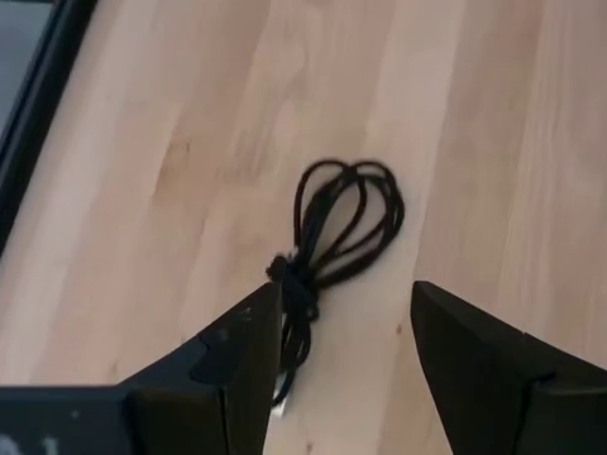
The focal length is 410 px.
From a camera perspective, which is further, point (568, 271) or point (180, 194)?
point (180, 194)

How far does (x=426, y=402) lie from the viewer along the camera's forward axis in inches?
8.61

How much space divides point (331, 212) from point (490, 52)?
142 mm

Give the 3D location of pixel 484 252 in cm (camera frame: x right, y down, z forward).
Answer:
(10.3, 1.4, 22.9)

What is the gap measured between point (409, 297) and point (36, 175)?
0.978 feet

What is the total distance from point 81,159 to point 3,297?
117 mm

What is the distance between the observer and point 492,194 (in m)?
0.235

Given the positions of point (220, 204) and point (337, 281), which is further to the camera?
point (220, 204)

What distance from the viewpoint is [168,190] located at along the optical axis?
291 mm

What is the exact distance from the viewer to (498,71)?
0.250 meters

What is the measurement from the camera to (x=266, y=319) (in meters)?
0.081

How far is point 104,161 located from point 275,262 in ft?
0.541

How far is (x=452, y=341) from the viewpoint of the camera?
0.278 feet

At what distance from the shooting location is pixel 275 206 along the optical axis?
268 mm

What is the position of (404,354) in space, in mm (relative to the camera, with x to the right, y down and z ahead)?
(57, 71, 227)

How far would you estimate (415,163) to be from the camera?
25.1 centimetres

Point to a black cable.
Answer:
[331, 234]
